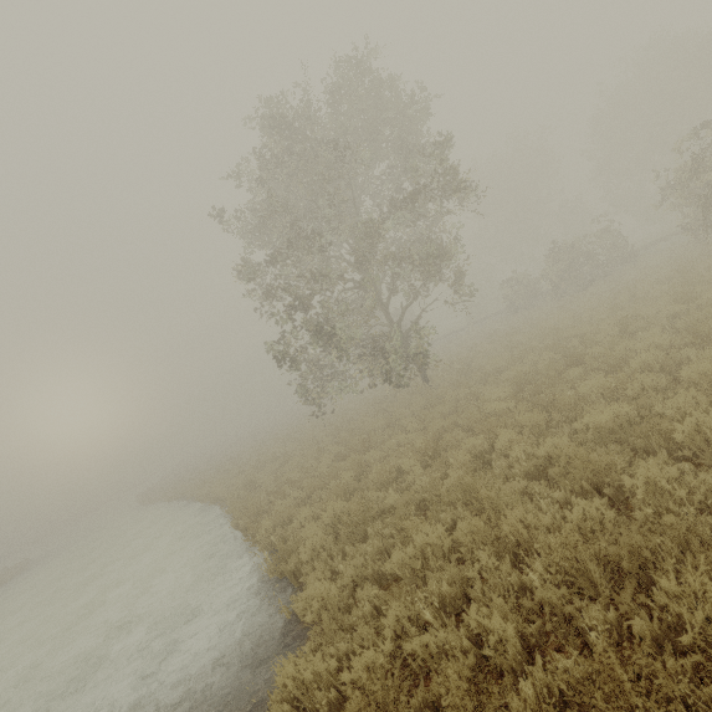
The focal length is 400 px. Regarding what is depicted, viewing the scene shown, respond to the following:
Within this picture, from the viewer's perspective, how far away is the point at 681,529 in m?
3.78

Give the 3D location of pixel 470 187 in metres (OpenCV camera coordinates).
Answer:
(4.12, -6.11, 14.20)

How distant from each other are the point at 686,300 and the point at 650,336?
237cm

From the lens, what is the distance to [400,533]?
6.59 m

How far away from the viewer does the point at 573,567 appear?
14.2 feet

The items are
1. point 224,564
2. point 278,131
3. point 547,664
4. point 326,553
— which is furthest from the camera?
point 278,131

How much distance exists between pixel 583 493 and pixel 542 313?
18.4 m

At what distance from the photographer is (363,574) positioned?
6.04 meters

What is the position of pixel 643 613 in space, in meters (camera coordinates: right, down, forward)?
(2.26, 2.02, 3.19)

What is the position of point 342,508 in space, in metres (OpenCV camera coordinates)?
(-0.28, 3.15, 8.29)

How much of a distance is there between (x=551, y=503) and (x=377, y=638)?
280cm

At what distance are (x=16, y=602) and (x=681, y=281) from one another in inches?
1325

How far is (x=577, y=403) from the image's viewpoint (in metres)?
7.91

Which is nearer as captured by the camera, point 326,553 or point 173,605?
point 326,553

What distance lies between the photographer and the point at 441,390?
14.6 m

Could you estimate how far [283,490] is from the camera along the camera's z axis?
11.9 metres

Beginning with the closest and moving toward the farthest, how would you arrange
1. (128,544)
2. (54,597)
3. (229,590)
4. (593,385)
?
1. (593,385)
2. (229,590)
3. (54,597)
4. (128,544)

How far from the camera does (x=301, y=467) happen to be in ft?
46.3

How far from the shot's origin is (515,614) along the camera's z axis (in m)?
3.87

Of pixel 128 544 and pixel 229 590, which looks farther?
pixel 128 544

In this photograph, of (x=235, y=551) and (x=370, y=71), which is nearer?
(x=235, y=551)

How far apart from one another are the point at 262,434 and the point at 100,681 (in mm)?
29969
